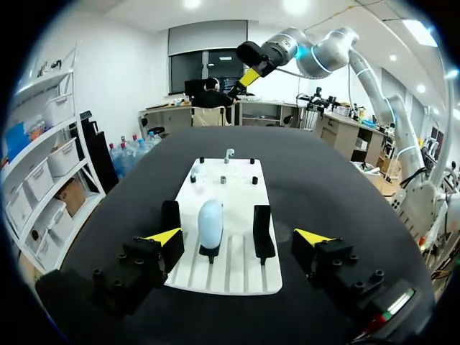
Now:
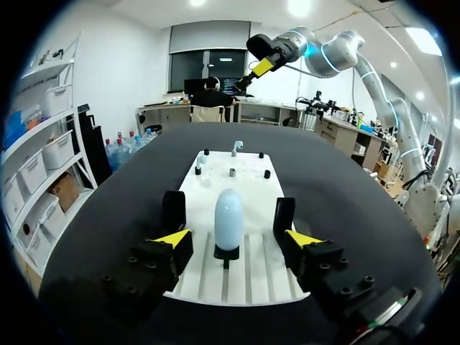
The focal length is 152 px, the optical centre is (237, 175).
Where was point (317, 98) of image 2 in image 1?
[317, 94]
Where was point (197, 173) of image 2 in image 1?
[192, 181]
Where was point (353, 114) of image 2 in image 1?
[355, 109]
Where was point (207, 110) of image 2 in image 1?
[208, 111]
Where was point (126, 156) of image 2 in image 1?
[130, 159]
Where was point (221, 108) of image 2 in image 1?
[221, 108]
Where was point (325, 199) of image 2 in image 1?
[310, 202]
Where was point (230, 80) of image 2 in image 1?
[230, 79]
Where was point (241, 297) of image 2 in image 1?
[221, 287]
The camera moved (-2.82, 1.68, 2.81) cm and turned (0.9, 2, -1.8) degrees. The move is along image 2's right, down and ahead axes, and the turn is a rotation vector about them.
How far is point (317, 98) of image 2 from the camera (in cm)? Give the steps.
Same point in image 1: (317, 94)
Lens distortion: too large to triangulate
Depth: about 179.3 cm
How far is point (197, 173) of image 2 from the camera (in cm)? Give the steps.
Same point in image 1: (192, 181)
Lens distortion: small
Corrected for the turn = (192, 181) rotated by (-0.9, -2, 1.8) degrees = (186, 182)
Parallax in x = 186 - 197 = -11 px
Pixels from centre = 186 - 237 = -51 px
Depth = (focal length * move right - pixels from centre * move ahead) / parallax = (152 * (-2.82) - (-51) * 2.81) / (-11) = (-428.64 - (-143.31)) / (-11) = -285.33 / (-11) = 25.9 cm
